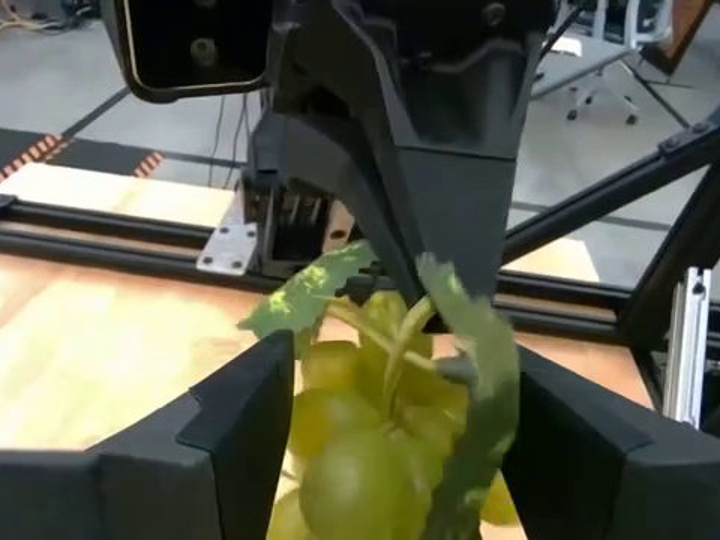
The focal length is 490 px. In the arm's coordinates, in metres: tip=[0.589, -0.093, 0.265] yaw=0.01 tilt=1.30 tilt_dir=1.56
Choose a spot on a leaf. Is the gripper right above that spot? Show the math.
Leaf: pixel (485, 405)
Going straight down, the gripper lands at: (383, 359)
Error right in the image: about 0.013 m
Error up in the image: about -0.026 m
Image right, in the arm's axes = (cos(yaw), sin(yaw)) = (cos(0.01), sin(0.01)) = (1.000, 0.010)
Image up, in the arm's axes = (-sin(yaw), cos(yaw)) = (-0.010, 1.000)
Move = error right * image right + error up * image up = 0.013 * (1.000, 0.010) + (-0.026) * (-0.010, 1.000) = (0.013, -0.026) m
Target = tip + move = (0.589, -0.093) + (0.013, -0.026) = (0.602, -0.119) m
Distance to move = sqrt(0.013^2 + (-0.026)^2) = 0.029 m
Lined up (within 0.02 m)? 0.029 >= 0.02, so no
